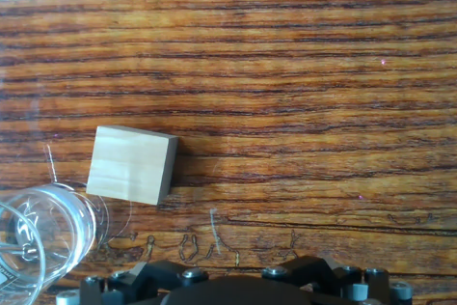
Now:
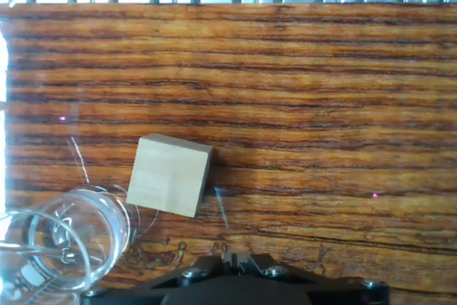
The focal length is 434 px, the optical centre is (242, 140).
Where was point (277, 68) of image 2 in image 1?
[238, 54]
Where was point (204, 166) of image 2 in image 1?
[166, 152]
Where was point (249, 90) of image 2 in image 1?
[211, 78]
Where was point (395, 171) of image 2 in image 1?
[363, 152]
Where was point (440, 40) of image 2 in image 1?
[398, 20]
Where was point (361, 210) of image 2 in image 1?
[330, 194]
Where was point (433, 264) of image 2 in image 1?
[407, 245]
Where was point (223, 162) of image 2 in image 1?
[189, 152]
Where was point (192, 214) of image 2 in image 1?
[155, 203]
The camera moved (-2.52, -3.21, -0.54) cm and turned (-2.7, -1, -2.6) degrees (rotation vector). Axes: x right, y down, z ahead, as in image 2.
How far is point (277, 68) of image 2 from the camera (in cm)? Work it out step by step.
Match in image 1: (238, 54)
Lens distortion: small
With the camera's turn undone = (238, 54) rotated by (2.7, 1, 2.6) degrees = (250, 33)
Disparity in y = 33 − 68 = -35 px
Pixels from centre = 33 − 140 = -107 px
Depth = (focal length × move down − pixels from centre × move ahead) ÷ disparity = (434 × (-3.21) − (-107) × (-0.54)) ÷ (-35) = (-1393.14 − 57.78) ÷ (-35) = -1450.92 ÷ (-35) = 41.5 cm
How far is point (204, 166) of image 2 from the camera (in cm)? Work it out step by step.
Match in image 1: (166, 152)
Lens distortion: small
With the camera's turn undone = (166, 152) rotated by (2.7, 1, 2.6) degrees = (174, 128)
Disparity in y = 128 − 166 = -38 px
Pixels from centre = 128 − 140 = -12 px
Depth = (focal length × move down − pixels from centre × move ahead) ÷ disparity = (434 × (-3.21) − (-12) × (-0.54)) ÷ (-38) = (-1393.14 − 6.48) ÷ (-38) = -1399.62 ÷ (-38) = 36.8 cm
